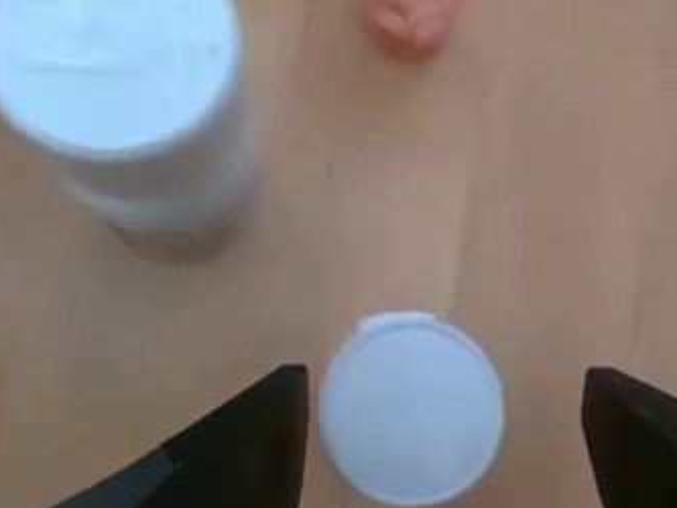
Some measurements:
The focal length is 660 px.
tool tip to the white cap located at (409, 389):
2.9 cm
